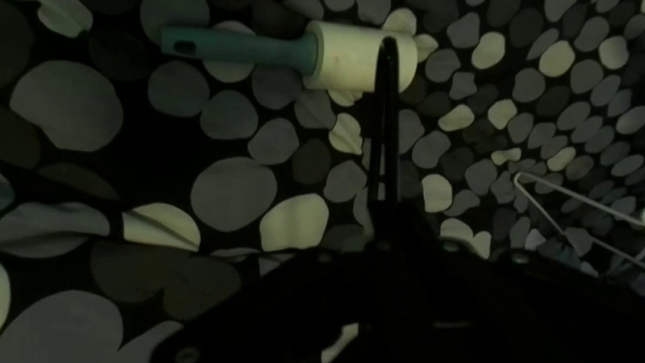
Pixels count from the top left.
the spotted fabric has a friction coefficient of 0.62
Q: Which has more distance from the camera: pixel x=309, y=174 or pixel x=583, y=37? Tell me briefly.
A: Pixel x=583, y=37, by depth.
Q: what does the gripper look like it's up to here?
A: it seems to be reaching for or gripping the roller lying on the spotted fabric.
Q: Say the depth of the lint roller at x=294, y=54. Answer in centimeters. Answer in a sentence.
A: It's 37.8 centimeters away.
Q: Find the distance between the lint roller at x=294, y=54 and pixel x=309, y=174. Answer in centimeters. Tell me briefly.
A: About 13.2 centimeters.
Q: From the camera, how far is pixel x=212, y=128? Answer in centimeters. Answer in a sentence.
A: The depth is 39.4 centimeters.
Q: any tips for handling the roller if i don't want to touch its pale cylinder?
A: pick it up by the teal handle and keep clear of the cylinder.
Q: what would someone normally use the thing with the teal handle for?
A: picking lint and hair off fabric
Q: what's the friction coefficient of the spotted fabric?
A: 0.62
